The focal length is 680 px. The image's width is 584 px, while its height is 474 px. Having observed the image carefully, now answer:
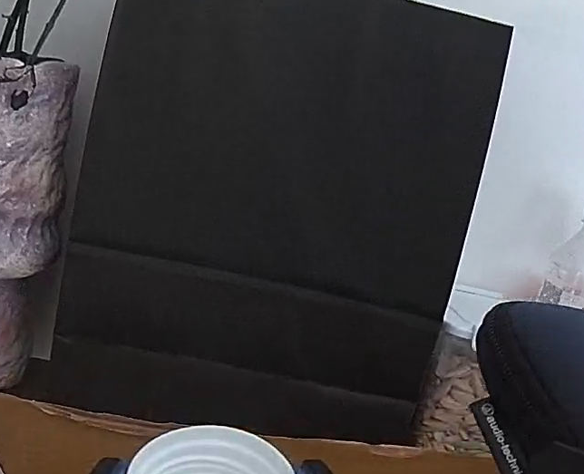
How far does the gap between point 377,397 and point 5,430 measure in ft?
0.825

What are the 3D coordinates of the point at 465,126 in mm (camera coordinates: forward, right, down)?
(422, 112, -72)

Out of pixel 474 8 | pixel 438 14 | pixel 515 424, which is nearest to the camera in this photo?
pixel 515 424

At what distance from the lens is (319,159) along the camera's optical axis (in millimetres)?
430

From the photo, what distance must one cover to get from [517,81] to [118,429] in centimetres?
42.2

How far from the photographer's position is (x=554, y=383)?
0.172 meters

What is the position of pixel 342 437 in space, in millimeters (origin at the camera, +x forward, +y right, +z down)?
(463, 37, 140)

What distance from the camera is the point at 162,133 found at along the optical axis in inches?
16.46

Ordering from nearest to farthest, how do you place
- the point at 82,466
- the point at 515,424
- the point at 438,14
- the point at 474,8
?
the point at 515,424 → the point at 82,466 → the point at 438,14 → the point at 474,8

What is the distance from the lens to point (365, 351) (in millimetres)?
453

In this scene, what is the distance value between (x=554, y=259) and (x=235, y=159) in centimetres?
29.9

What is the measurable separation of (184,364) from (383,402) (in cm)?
14.0

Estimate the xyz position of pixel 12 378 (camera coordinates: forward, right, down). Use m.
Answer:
(0.461, -0.205, 0.102)

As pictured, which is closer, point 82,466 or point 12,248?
point 82,466

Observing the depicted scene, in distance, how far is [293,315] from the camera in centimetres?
44.7

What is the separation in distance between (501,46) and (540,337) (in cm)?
27.9

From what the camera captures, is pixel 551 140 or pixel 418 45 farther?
pixel 551 140

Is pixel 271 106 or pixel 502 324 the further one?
pixel 271 106

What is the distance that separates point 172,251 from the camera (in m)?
0.432

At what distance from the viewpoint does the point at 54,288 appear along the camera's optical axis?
0.475m

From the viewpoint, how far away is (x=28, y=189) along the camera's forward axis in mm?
418

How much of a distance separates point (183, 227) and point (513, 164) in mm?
296

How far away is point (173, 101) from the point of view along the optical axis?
416 millimetres
